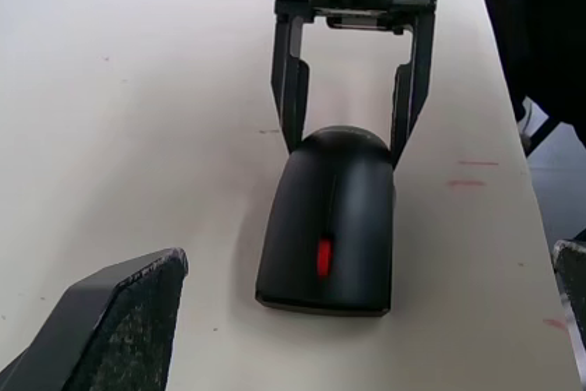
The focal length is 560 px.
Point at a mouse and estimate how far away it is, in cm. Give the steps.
Position in the image: (329, 229)
Endpoints: (271, 213), (392, 225)
Span in the image = sqrt((392 - 271)^2 + (225 - 213)^2) = 122 px
True span: about 5.6 cm
Distance = focal length * true span / span in the image = 560 * 5.6 / 122 = 25.7 cm
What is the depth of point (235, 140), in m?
0.33
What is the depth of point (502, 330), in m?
0.22
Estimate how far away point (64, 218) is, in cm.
28.2
